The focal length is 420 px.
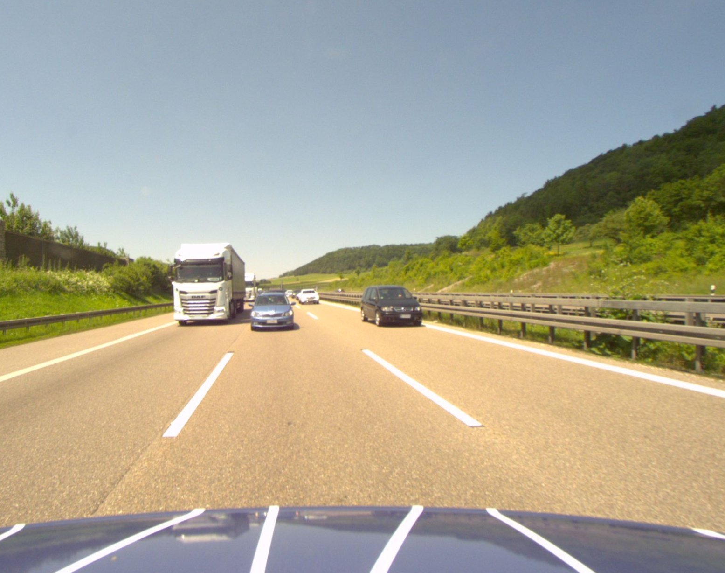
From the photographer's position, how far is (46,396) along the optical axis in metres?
6.04

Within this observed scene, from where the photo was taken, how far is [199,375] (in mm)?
7942

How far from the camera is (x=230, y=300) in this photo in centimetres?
1981

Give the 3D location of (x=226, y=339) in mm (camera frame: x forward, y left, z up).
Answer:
(13825, 4732, -1818)

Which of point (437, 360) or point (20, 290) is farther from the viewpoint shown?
point (20, 290)

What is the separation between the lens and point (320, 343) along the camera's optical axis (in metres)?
13.0

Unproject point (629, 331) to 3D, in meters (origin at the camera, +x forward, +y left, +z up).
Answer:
(9.72, -5.06, -0.91)

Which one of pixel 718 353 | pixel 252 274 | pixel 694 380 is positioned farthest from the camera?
pixel 252 274

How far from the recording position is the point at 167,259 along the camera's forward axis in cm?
4986

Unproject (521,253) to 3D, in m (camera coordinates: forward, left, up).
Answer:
(70.14, -22.42, 4.82)

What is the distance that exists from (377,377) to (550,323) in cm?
606

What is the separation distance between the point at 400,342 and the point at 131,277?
104 ft

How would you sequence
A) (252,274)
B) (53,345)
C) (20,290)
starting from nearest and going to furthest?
(53,345)
(20,290)
(252,274)

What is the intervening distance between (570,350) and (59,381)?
38.9 feet

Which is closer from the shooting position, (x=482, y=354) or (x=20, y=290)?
(x=482, y=354)

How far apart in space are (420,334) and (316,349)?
4810 millimetres

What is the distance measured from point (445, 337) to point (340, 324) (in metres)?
6.03

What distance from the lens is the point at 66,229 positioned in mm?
36562

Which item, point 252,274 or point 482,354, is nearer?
point 482,354

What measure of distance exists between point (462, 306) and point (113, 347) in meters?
14.8

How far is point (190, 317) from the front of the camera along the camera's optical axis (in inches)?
706

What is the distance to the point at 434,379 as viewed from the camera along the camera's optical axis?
7.95 meters

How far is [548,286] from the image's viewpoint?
52.6 m
